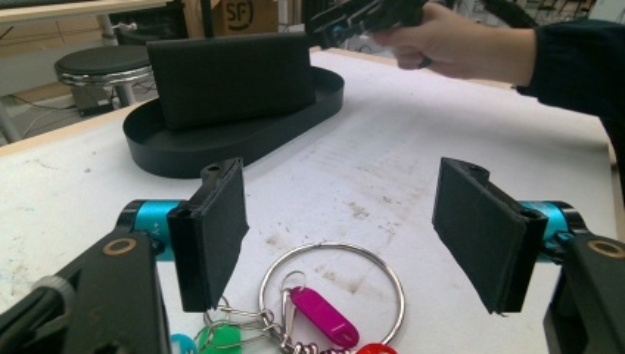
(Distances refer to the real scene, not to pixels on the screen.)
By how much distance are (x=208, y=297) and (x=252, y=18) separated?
2.797 meters

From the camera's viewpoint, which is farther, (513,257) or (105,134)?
(105,134)

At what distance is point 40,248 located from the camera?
224 mm

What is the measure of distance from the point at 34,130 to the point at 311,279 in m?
2.134

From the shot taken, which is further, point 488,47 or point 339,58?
point 339,58

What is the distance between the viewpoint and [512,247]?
0.072 meters

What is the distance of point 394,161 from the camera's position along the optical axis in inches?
12.95

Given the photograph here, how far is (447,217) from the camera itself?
0.101 metres

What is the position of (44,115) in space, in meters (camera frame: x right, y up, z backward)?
(-1.561, 0.351, -1.854)

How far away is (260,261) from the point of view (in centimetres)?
21.9

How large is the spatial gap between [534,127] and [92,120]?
23.16 inches

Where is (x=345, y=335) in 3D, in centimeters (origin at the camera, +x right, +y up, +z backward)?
(1.9, -8.6, -17.1)

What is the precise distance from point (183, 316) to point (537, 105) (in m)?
0.528

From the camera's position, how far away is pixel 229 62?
1.249 ft

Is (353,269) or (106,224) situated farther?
(106,224)

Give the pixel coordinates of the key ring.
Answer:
(332, 294)

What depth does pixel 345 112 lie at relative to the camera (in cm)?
42.7

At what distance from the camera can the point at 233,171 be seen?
0.311 feet
